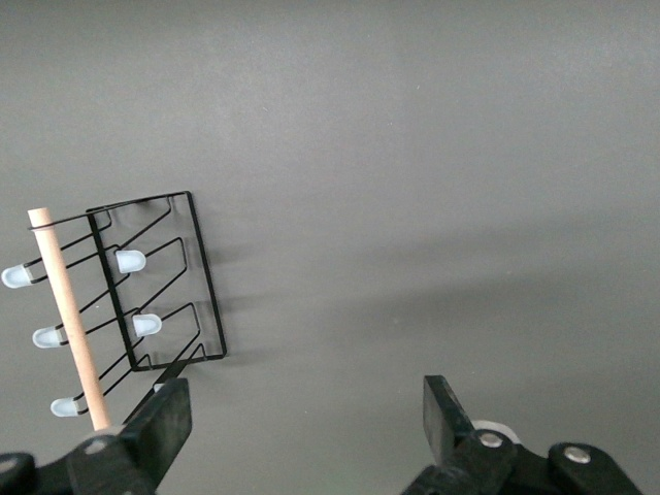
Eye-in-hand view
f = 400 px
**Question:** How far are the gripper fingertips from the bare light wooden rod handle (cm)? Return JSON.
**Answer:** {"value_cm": 29.9}

